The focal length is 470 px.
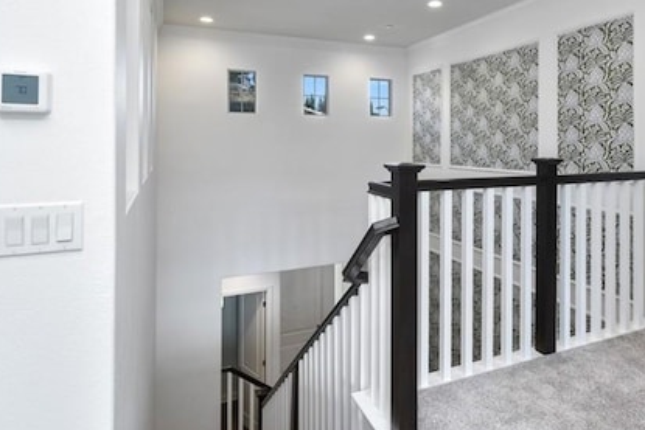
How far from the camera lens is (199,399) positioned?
5.93 meters

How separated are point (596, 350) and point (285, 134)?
14.6 ft

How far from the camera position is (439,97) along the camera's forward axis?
18.5 ft

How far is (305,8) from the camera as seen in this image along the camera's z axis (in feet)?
15.0

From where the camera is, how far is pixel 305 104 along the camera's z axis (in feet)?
20.1

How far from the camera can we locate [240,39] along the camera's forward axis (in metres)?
5.74

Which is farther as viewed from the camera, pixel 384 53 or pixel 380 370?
pixel 384 53

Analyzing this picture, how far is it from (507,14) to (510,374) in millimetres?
3506

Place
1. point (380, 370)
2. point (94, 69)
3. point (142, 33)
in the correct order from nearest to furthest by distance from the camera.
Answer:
1. point (94, 69)
2. point (380, 370)
3. point (142, 33)

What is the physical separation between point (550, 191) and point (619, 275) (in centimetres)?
88

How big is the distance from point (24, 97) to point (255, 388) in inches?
234

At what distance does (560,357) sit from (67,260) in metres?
2.42

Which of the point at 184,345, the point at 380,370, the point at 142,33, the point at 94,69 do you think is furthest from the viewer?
the point at 184,345

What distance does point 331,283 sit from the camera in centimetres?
808

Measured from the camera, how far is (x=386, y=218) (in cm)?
210

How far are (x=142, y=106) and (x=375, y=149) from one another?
4.12 metres

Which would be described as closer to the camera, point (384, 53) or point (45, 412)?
point (45, 412)

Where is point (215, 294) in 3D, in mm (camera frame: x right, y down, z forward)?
(-1223, 911, 5872)

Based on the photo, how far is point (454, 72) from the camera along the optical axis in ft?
17.3

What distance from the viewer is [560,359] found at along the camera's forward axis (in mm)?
2513

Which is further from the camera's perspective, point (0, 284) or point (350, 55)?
point (350, 55)

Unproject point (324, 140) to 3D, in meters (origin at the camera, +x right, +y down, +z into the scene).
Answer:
(0.04, -1.01, 6.24)

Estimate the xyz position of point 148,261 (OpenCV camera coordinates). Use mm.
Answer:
(-1309, 340, 3875)
